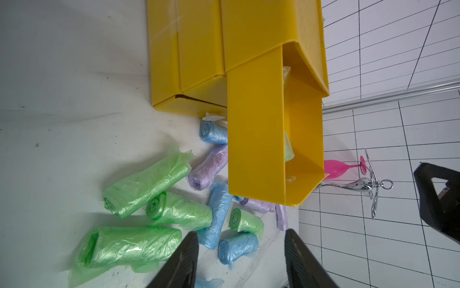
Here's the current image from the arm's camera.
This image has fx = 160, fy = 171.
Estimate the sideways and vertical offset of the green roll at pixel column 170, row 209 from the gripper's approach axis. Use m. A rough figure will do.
It's 0.09 metres left and 0.09 metres down in the gripper's frame.
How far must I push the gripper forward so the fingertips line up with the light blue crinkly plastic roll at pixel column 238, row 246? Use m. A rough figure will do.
0.15 metres along the approach axis.
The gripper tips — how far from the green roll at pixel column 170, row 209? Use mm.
I'd put it at 163 millimetres.
